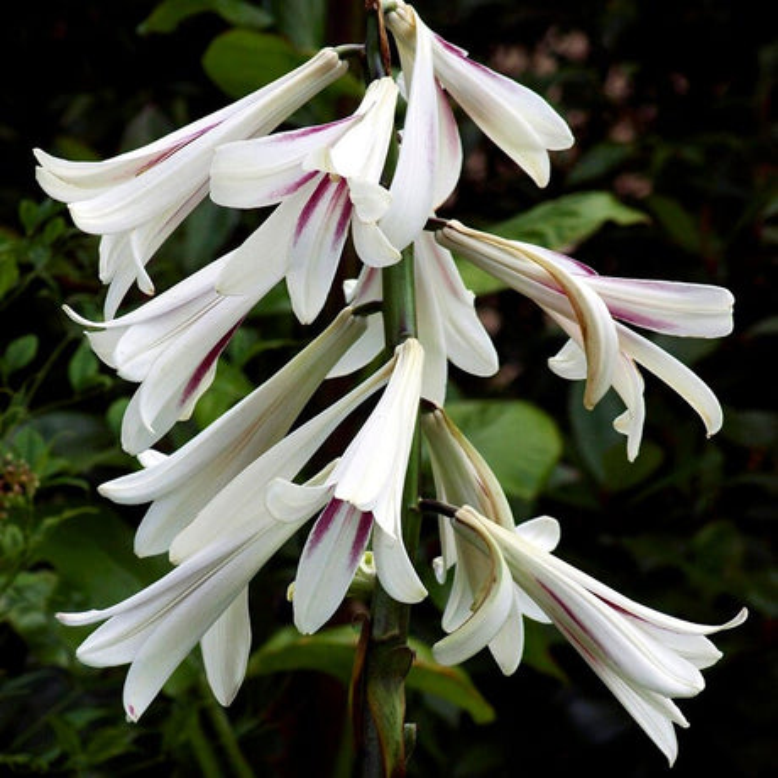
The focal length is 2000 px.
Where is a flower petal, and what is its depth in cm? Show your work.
Location: (328, 564)
Opposite edges: (303, 633), (350, 506)
Size in pixels = √((350 − 303)² + (633 − 506)²) = 135 px
Real size ≈ 6.2 cm
Distance from the camera = focal length × real size ÷ size in pixels = 2000 × 6.2 ÷ 135 = 91.9 cm
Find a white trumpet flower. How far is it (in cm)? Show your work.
Location: (169, 175)
Opposite edges: (88, 232), (335, 56)
Size in pixels = √((335 − 88)² + (232 − 56)²) = 303 px
Real size ≈ 14.9 cm
Distance from the camera = focal length × real size ÷ size in pixels = 2000 × 14.9 ÷ 303 = 98.3 cm
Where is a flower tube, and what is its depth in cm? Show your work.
Location: (602, 628)
Opposite edges: (457, 523), (694, 695)
Size in pixels = √((694 − 457)² + (695 − 523)²) = 293 px
Real size ≈ 14.3 cm
Distance from the camera = focal length × real size ÷ size in pixels = 2000 × 14.3 ÷ 293 = 97.6 cm
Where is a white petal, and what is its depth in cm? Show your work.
Location: (415, 147)
Opposite edges: (401, 249), (425, 27)
Size in pixels = √((425 − 401)² + (249 − 27)²) = 223 px
Real size ≈ 10.2 cm
Distance from the camera = focal length × real size ÷ size in pixels = 2000 × 10.2 ÷ 223 = 91.5 cm
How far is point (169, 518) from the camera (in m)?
1.003
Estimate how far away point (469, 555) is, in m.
1.022
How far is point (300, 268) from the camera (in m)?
0.926
